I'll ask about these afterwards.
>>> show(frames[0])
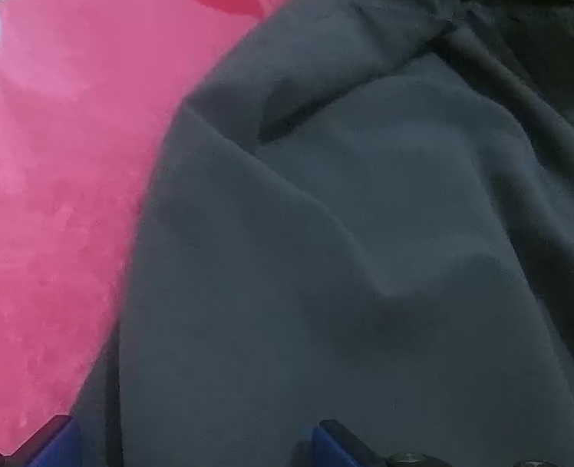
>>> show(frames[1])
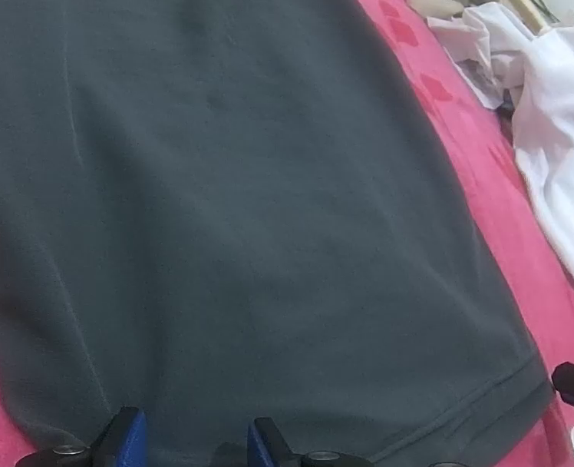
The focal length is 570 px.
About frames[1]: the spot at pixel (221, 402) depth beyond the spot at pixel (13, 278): 2.3 centimetres
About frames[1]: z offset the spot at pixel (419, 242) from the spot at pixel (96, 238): 11.7 centimetres
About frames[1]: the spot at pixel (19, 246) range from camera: 13.8 centimetres
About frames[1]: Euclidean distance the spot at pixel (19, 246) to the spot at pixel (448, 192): 24.4 centimetres
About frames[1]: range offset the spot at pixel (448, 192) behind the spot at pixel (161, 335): 16.2 centimetres
